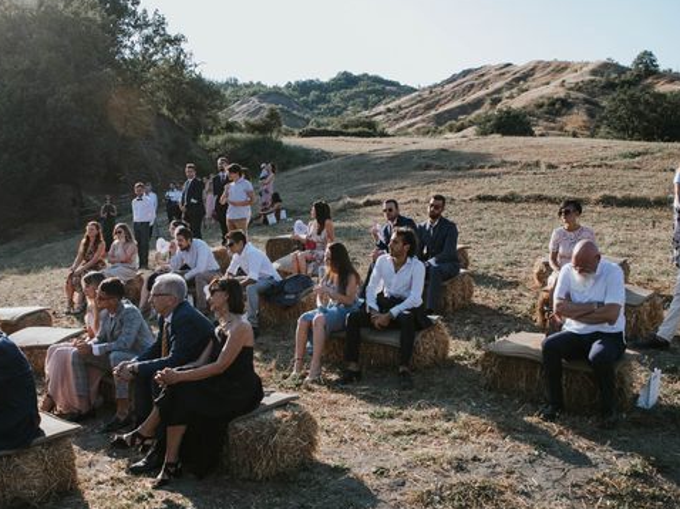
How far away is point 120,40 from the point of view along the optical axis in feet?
137

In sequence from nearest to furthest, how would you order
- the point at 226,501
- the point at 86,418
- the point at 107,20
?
1. the point at 226,501
2. the point at 86,418
3. the point at 107,20

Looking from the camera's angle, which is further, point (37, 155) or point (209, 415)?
point (37, 155)

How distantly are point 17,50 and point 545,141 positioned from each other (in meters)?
22.9

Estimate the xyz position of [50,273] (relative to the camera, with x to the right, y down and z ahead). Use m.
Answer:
(-6.46, 0.42, 15.78)

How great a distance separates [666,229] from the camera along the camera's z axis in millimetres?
14855

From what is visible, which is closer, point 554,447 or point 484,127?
point 554,447

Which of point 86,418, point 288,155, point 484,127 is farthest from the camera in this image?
point 484,127

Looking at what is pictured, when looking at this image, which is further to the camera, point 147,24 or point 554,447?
point 147,24

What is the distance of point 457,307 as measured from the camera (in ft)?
32.6

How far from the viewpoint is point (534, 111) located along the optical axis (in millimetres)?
65832

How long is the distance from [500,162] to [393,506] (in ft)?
71.4

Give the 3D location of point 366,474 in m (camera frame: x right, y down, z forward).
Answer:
(0.20, 1.69, 5.50)

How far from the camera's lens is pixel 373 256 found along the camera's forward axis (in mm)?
10389

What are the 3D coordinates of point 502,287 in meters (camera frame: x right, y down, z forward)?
(2.40, 0.50, 10.82)

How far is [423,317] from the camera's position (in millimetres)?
7823

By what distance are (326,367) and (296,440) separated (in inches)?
110

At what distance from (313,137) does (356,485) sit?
5082cm

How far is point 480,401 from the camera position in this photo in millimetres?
7006

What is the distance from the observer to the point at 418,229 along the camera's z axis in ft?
33.7

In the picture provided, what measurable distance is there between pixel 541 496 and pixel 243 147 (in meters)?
38.9

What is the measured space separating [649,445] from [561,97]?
6686 cm

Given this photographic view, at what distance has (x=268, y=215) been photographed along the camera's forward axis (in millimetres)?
19719
